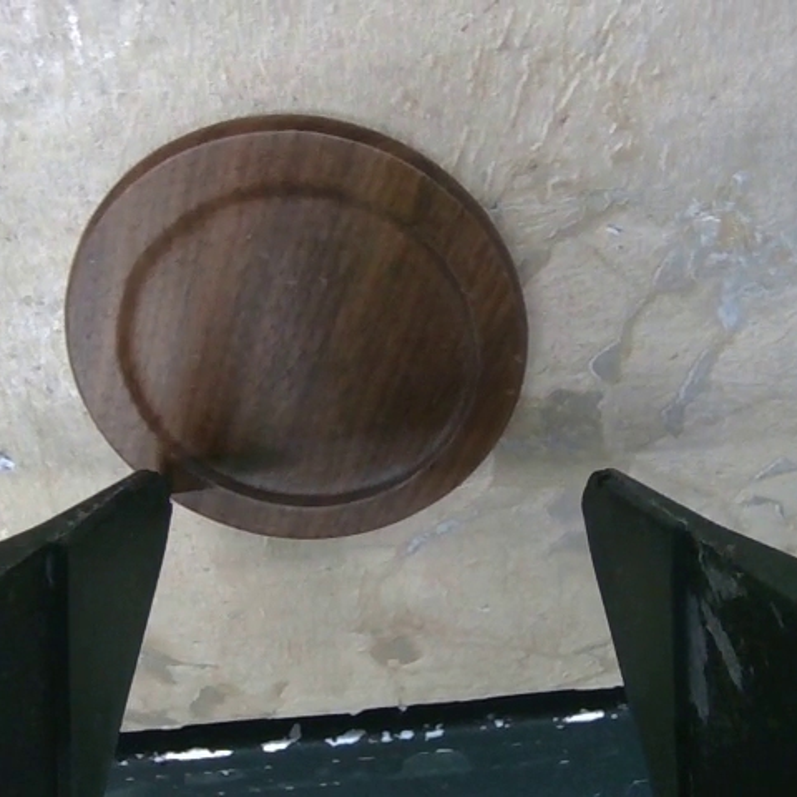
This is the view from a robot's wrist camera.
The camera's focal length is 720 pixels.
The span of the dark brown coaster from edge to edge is 90 mm.
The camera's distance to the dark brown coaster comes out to 138 mm.
